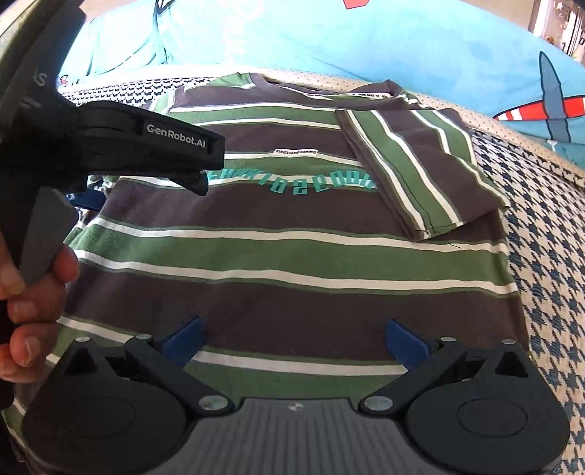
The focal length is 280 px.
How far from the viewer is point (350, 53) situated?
313 mm

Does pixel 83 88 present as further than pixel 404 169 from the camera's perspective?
Yes

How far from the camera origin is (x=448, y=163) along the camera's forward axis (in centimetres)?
20.8

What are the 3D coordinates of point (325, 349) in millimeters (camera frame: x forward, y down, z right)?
(140, 59, 18)

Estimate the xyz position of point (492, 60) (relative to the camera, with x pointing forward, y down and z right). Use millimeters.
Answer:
(238, -235, 256)

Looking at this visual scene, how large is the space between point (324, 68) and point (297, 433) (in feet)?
1.322

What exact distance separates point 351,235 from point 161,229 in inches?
5.52

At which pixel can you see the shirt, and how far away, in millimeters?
(286, 264), 174 millimeters

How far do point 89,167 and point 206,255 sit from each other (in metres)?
0.094

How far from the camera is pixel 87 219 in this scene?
0.210 metres

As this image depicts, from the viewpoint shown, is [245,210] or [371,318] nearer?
[371,318]

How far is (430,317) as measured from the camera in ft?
0.472

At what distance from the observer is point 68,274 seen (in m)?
0.112

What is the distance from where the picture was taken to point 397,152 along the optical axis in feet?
0.719

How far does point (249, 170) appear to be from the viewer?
22.4 centimetres

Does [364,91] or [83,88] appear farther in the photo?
[83,88]

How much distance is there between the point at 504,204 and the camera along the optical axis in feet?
0.543

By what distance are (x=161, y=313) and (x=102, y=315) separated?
1.95 inches
